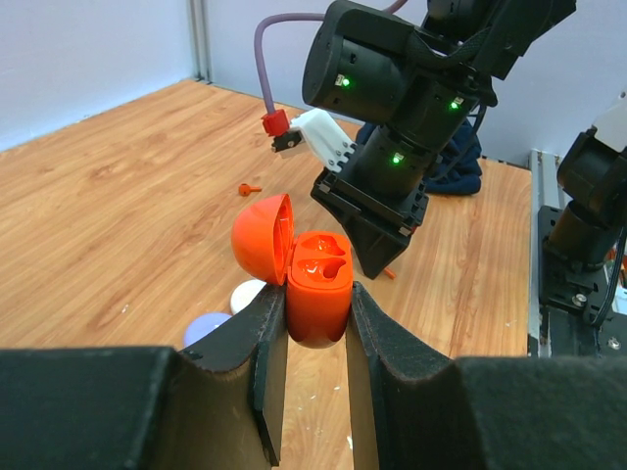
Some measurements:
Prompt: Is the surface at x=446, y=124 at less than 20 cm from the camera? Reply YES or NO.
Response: NO.

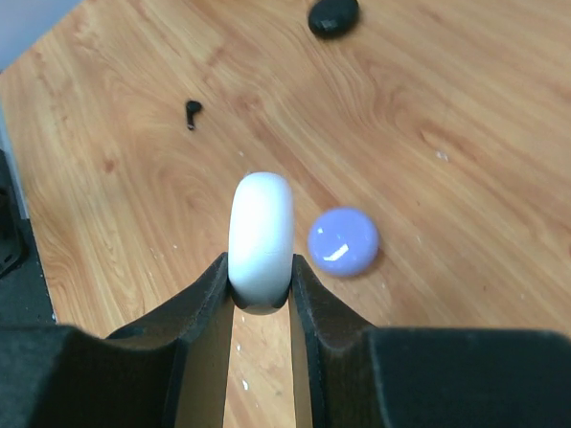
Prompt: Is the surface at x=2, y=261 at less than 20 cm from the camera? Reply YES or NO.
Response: NO.

